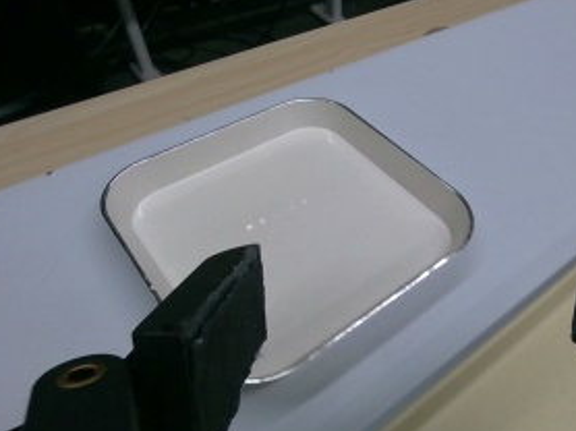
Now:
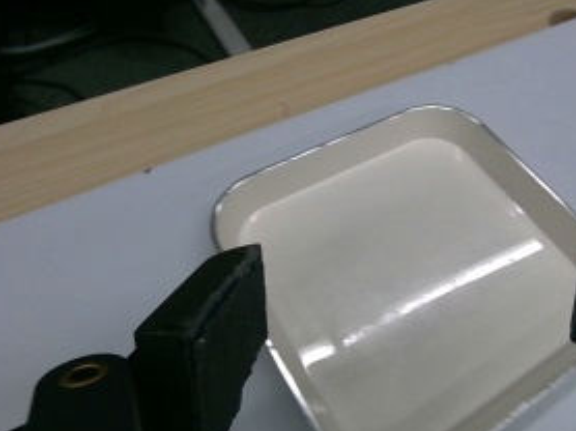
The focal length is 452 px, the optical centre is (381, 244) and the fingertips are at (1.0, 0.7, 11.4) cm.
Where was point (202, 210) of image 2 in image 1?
[96, 200]
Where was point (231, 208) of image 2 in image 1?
[120, 192]
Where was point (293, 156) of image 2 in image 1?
[177, 145]
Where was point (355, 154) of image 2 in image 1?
[238, 143]
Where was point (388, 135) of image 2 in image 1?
[268, 124]
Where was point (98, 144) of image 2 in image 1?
[6, 160]
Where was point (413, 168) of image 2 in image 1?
[293, 151]
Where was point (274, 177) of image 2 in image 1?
[161, 164]
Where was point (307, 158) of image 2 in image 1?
[192, 146]
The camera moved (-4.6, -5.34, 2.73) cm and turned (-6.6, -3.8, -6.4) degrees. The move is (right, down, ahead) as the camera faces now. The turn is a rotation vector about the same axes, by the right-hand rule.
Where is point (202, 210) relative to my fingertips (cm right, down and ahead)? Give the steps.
In image 1: (96, 200)
Lens distortion: small
With the camera's turn undone = (96, 200) rotated by (6.6, 3.8, 6.4) degrees = (140, 120)
Shift in y = 120 − 210 = -90 px
Pixels from centre = 120 − 244 = -124 px
Depth = (focal length × move down − pixels from centre × move ahead) ÷ shift = (452 × (-5.34) − (-124) × 2.73) ÷ (-90) = (-2413.68 − (-338.52)) ÷ (-90) = -2075.16 ÷ (-90) = 23.1 cm
Right of the camera = (x − centre x) × depth ÷ focal length = (202 − 381) × 23.1 ÷ 452 = -9.1 cm
Down from the camera = (y − centre y) × depth ÷ focal length = (210 − 244) × 23.1 ÷ 452 = -1.7 cm
From the fingertips = (right, down, depth) − fingertips = (-9.1, -1.7, 23.1) − (1.0, 0.7, 11.4) = (-10.1, -2.4, 11.7) cm
Between the fingers? no
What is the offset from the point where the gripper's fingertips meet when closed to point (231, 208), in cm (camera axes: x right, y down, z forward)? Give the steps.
In image 1: (120, 192)
Lens distortion: small
With the camera's turn undone = (120, 192) rotated by (6.6, 3.8, 6.4) degrees = (163, 114)
Shift in y = 114 − 208 = -94 px
Pixels from centre = 114 − 244 = -130 px
Depth = (focal length × move down − pixels from centre × move ahead) ÷ shift = (452 × (-5.34) − (-130) × 2.73) ÷ (-94) = (-2413.68 − (-354.9)) ÷ (-94) = -2058.78 ÷ (-94) = 21.9 cm
Right of the camera = (x − centre x) × depth ÷ focal length = (231 − 381) × 21.9 ÷ 452 = -7.3 cm
Down from the camera = (y − centre y) × depth ÷ focal length = (208 − 244) × 21.9 ÷ 452 = -1.7 cm
From the fingertips = (right, down, depth) − fingertips = (-7.3, -1.7, 21.9) − (1.0, 0.7, 11.4) = (-8.3, -2.4, 10.5) cm
Between the fingers? no
